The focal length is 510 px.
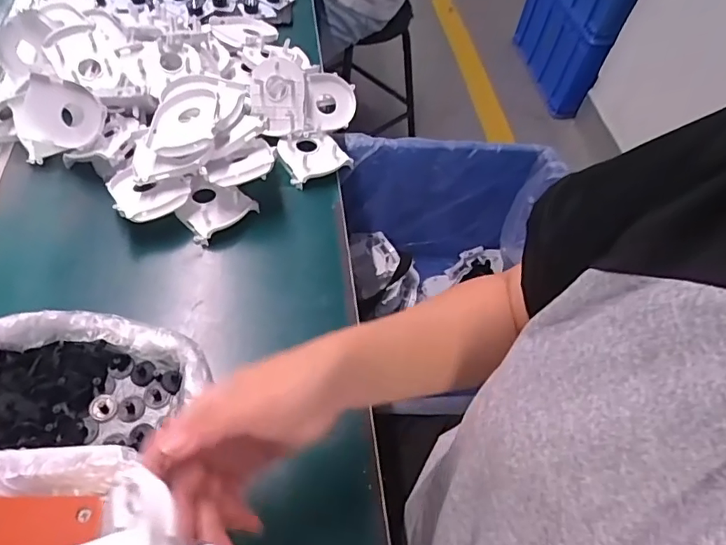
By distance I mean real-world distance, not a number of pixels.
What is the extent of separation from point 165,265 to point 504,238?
0.611m

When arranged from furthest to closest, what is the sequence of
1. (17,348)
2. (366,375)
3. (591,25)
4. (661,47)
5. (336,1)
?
(591,25)
(661,47)
(336,1)
(17,348)
(366,375)

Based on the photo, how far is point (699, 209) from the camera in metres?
0.229

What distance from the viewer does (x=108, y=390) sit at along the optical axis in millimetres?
388

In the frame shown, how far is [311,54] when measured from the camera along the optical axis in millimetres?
674

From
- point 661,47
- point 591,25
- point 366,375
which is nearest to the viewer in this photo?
point 366,375

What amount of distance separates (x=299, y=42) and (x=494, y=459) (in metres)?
0.595

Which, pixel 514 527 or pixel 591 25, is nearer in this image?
pixel 514 527

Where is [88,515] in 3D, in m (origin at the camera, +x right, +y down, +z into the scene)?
(-0.155, 0.137, 0.277)

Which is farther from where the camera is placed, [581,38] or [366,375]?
[581,38]

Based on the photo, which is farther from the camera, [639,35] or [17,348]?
[639,35]

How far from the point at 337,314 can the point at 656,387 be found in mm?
272

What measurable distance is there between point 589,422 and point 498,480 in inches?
2.51

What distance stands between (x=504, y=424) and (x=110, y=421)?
0.936 ft

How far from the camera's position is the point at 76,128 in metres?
0.490

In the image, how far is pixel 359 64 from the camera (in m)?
1.555

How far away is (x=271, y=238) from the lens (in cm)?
50.4

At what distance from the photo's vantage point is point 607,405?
0.246 metres

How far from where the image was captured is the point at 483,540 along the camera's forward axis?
292mm

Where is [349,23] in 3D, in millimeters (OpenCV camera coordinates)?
(-33, -568, 1162)

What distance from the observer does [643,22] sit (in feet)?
3.907

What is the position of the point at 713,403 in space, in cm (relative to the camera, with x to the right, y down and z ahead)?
(13.7, 5.2, 21.1)

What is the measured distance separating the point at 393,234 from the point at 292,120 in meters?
0.464
